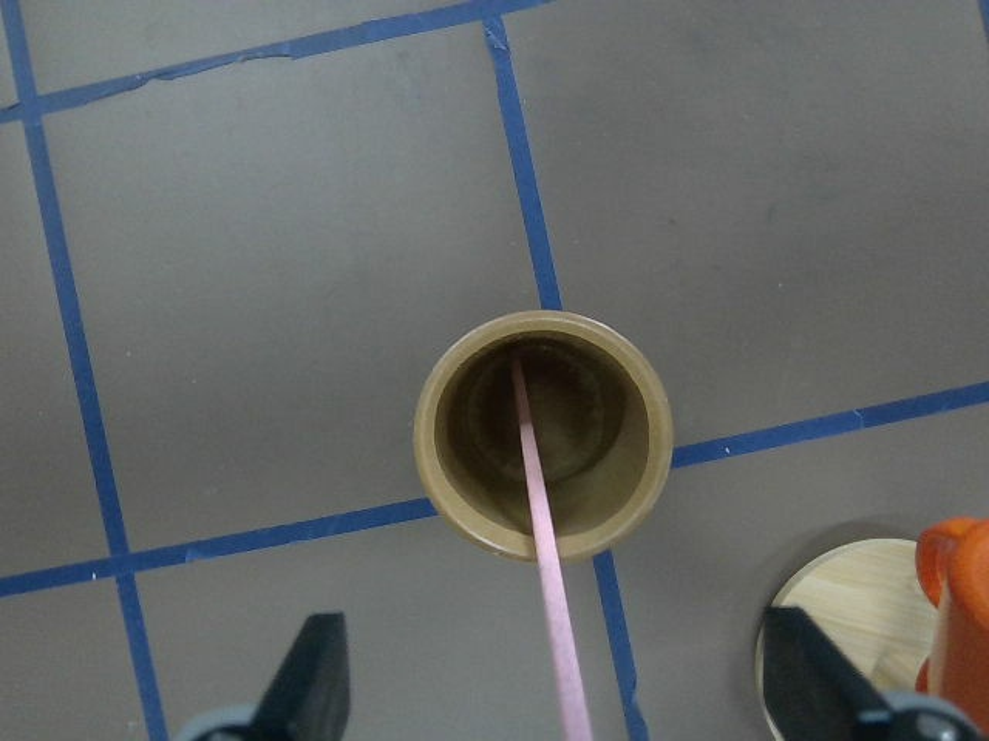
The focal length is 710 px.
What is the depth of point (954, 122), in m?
0.345
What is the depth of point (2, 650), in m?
0.363
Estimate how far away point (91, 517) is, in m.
0.361
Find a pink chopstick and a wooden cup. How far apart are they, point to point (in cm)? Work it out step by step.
Pink chopstick: at (544, 571), depth ≈ 21.0 cm
Wooden cup: at (433, 448), depth ≈ 23.0 cm
Offset across the image ≈ 4.9 cm
Depth offset = 23.0 - 21.0 = 2.0 cm
Total distance = sqrt(offset across the image^2 + depth offset^2) = sqrt(4.9^2 + 2.0^2) = 5.3 cm
